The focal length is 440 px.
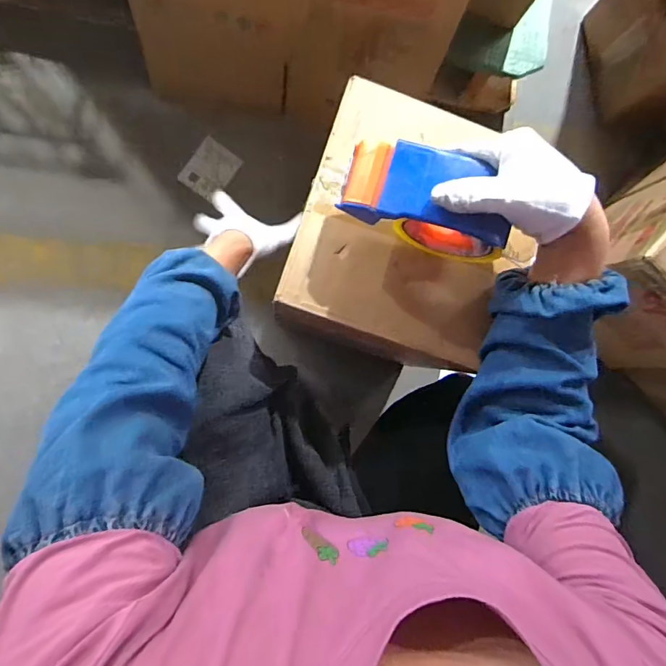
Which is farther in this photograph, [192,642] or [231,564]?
[231,564]

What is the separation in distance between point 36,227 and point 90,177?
0.13 metres

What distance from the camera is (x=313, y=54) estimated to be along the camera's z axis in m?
0.71

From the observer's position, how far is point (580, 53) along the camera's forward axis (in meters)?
0.91

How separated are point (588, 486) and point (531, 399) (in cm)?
8.6

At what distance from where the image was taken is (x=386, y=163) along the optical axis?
0.35 metres

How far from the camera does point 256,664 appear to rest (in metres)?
0.20

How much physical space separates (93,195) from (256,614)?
801mm

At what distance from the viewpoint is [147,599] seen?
20.9 cm

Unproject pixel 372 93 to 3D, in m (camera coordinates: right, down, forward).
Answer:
(0.039, -0.239, 0.442)

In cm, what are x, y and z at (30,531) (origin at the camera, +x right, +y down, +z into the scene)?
(-16.3, 10.7, 24.0)

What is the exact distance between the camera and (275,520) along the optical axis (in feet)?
1.05

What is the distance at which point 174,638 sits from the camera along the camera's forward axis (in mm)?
202

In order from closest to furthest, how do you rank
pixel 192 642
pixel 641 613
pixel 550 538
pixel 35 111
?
pixel 192 642
pixel 641 613
pixel 550 538
pixel 35 111

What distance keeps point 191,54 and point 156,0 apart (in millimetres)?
85

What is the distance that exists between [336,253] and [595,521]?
30.0 cm

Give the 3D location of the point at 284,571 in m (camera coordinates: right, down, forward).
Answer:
(-0.029, 0.140, 0.260)

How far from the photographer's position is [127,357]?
340mm

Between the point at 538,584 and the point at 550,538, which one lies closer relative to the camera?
the point at 538,584

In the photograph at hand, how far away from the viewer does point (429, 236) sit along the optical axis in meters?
0.42

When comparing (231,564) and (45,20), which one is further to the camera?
(45,20)

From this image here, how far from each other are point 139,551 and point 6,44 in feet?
3.15

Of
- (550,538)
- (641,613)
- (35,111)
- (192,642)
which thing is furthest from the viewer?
(35,111)
